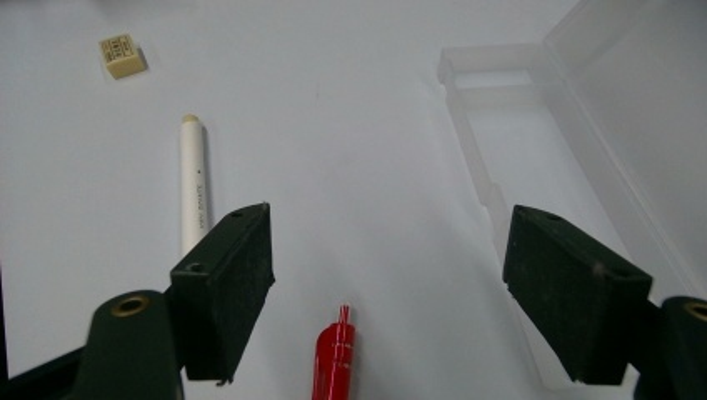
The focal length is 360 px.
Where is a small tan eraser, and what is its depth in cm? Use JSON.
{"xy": [124, 62], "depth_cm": 26.0}
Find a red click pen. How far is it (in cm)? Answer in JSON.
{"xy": [334, 342], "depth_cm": 15.6}
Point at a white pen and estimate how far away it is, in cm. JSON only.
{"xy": [195, 202], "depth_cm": 19.5}
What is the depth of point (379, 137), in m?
0.23
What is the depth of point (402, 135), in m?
0.23
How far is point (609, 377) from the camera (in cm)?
7.2
